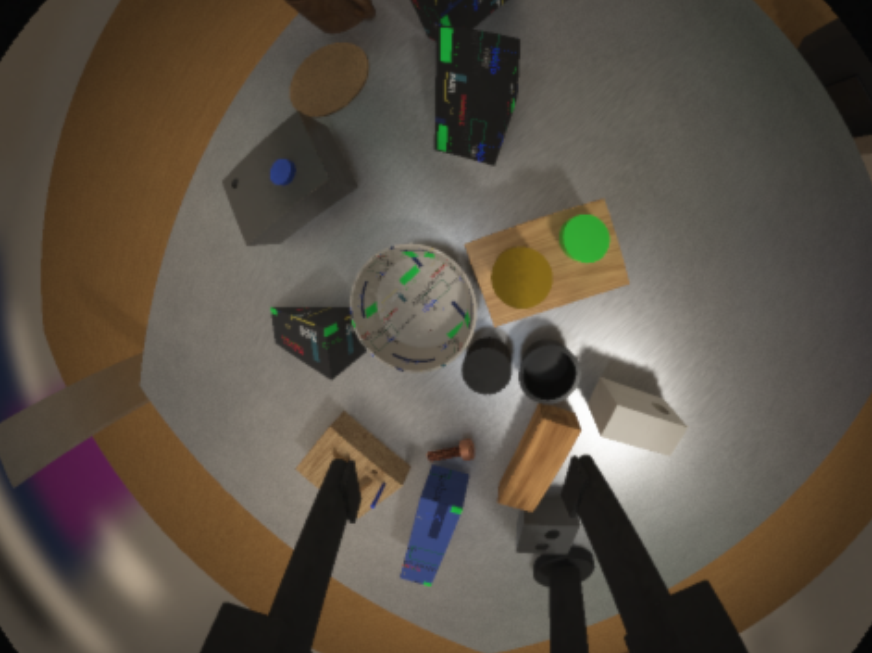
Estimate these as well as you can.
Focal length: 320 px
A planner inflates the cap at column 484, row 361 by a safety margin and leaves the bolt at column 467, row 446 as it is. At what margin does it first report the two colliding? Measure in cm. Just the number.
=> 7
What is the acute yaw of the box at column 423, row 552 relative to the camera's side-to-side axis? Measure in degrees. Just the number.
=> 79
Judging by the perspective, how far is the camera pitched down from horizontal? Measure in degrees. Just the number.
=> 71
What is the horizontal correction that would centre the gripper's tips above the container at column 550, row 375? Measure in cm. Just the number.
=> 6
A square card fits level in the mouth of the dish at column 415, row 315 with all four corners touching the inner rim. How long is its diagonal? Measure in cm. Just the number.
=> 10
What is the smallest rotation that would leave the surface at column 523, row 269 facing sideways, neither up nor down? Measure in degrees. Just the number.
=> 90
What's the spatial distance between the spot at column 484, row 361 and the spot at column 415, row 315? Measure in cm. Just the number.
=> 8
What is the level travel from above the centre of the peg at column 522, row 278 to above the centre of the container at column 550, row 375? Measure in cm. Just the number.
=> 10
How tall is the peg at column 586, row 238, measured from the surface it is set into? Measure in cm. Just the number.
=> 2
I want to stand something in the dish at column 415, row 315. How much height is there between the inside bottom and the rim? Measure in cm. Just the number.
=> 3
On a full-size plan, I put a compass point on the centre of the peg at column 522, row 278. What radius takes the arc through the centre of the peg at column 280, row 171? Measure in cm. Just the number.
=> 21
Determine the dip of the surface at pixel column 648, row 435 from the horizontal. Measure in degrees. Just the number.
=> 0
